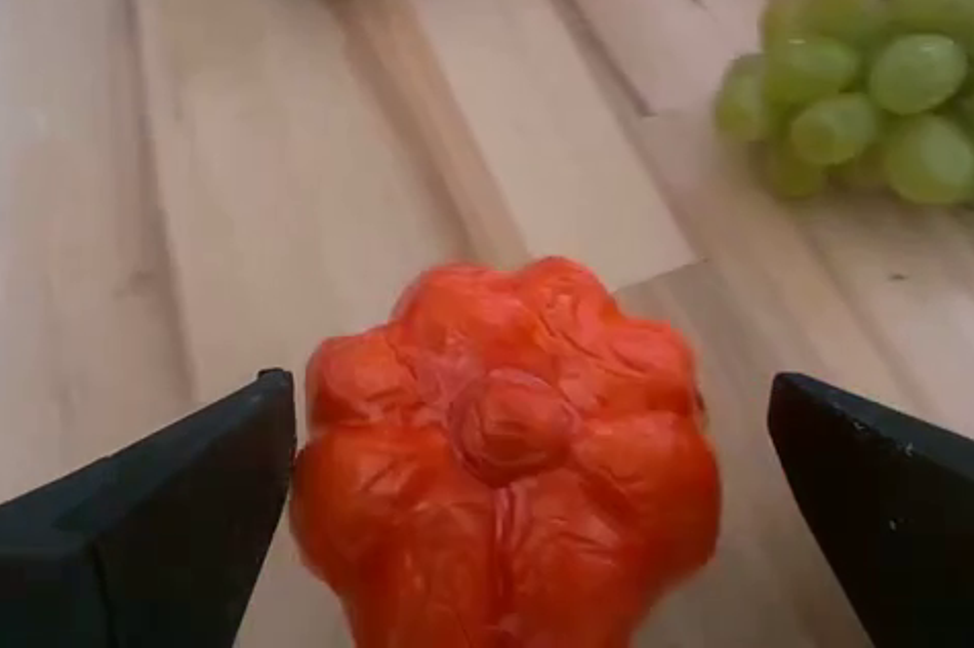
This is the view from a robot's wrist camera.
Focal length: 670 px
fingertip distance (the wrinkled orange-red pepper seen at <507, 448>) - 1.2 cm
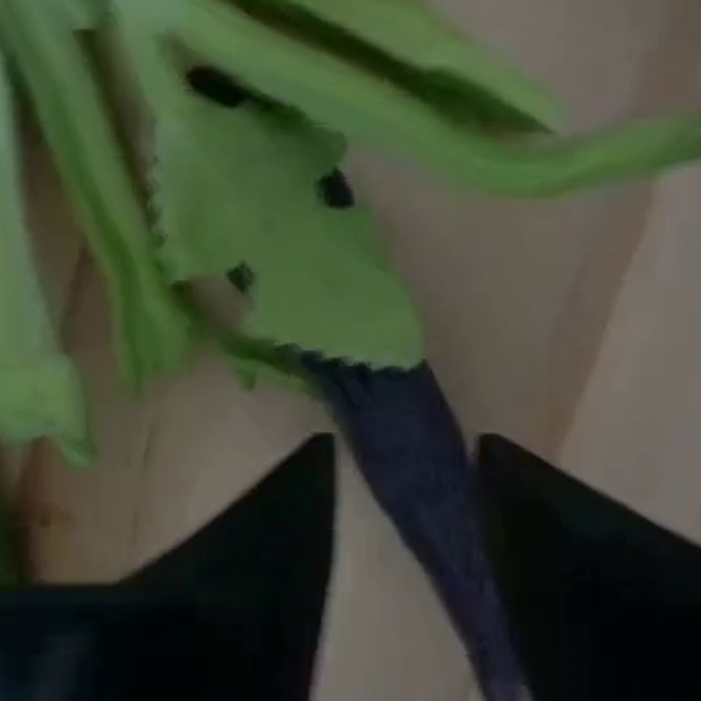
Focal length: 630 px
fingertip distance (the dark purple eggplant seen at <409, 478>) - 5.4 cm
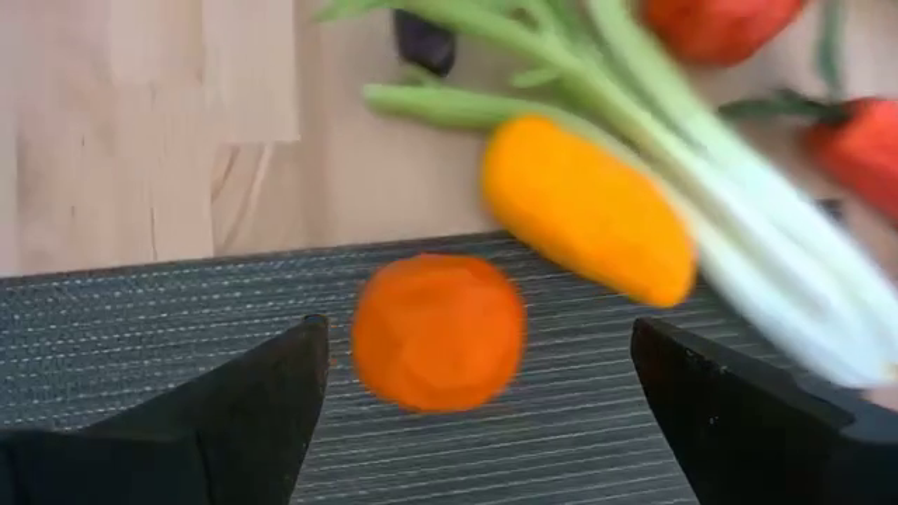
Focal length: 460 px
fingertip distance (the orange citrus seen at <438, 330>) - 7.0 cm
